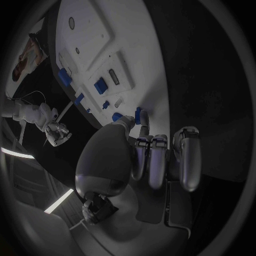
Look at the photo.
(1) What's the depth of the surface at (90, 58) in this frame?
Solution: 9.9 cm
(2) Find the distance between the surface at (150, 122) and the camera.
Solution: 15.9 cm
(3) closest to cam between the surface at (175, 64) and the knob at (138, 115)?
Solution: the surface at (175, 64)
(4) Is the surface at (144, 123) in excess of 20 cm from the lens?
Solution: no
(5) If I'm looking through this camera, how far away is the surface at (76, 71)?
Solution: 15.9 cm
